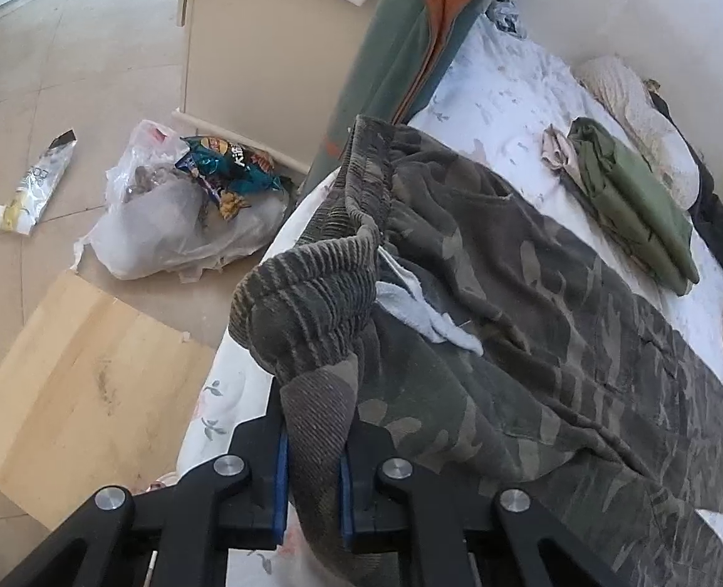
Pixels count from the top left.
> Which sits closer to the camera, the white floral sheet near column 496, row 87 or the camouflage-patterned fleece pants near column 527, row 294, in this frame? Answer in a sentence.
That would be the camouflage-patterned fleece pants.
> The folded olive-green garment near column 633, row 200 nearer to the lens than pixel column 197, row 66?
yes
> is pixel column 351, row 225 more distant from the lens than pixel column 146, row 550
yes
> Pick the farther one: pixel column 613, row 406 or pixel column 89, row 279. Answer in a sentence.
I think pixel column 89, row 279.
